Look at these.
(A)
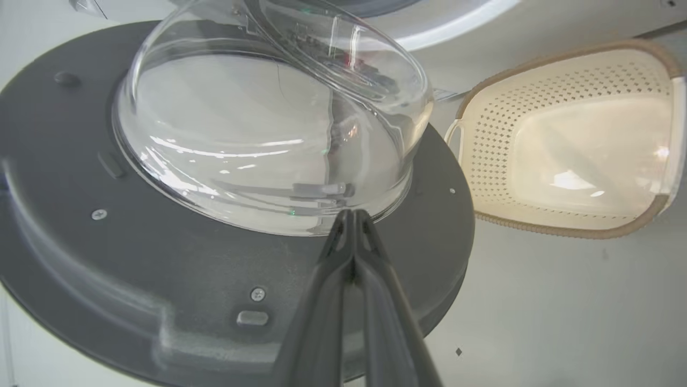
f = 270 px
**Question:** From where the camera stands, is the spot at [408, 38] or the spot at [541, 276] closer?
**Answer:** spot at [408, 38]

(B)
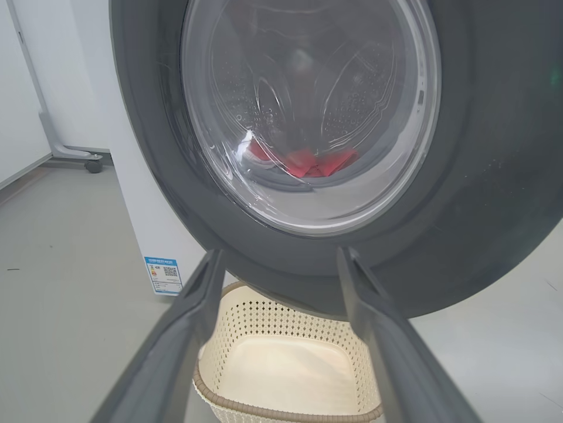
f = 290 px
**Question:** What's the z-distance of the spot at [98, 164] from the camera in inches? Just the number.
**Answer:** 37.3

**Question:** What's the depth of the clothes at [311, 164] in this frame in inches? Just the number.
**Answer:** 16.3

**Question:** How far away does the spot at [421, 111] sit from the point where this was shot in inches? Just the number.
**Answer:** 13.4

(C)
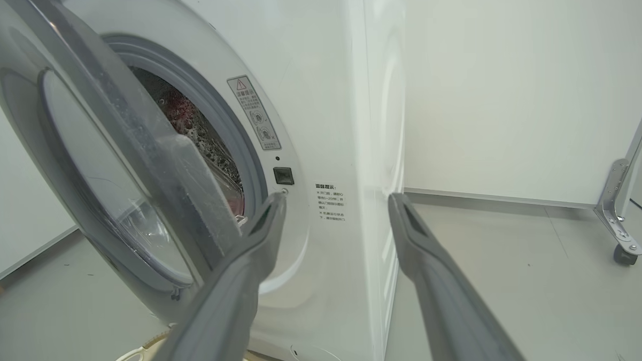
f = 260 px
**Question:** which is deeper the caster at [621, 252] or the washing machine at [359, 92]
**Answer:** caster

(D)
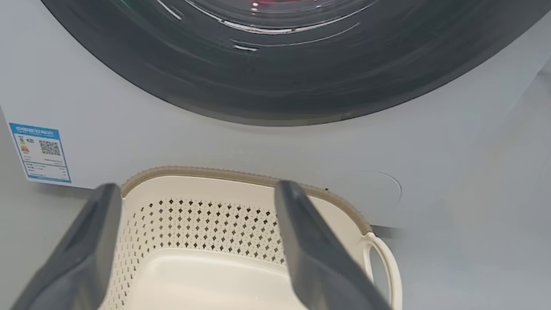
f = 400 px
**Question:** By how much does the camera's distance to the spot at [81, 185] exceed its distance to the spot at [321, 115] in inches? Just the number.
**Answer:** 5.2

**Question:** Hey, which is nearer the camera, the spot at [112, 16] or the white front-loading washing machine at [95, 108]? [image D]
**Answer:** spot at [112, 16]

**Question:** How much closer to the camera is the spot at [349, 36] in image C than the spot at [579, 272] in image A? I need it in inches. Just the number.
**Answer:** 7.1

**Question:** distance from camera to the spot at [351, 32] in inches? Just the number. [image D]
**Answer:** 14.0

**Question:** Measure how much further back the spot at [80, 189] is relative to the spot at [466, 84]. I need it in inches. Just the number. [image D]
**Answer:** 4.8

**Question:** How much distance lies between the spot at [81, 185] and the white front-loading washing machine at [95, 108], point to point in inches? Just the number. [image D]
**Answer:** 5.8

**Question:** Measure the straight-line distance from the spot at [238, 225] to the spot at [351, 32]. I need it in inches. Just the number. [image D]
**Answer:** 9.6

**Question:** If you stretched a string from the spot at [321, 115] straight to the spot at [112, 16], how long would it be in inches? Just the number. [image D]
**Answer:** 7.7

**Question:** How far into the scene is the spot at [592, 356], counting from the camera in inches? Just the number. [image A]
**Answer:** 13.4

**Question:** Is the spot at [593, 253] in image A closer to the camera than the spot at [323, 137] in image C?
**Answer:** no

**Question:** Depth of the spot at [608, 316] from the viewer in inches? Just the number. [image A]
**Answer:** 13.1

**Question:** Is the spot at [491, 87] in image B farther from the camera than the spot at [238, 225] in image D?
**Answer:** no

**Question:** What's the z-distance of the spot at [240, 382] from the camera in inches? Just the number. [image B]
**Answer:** 18.7

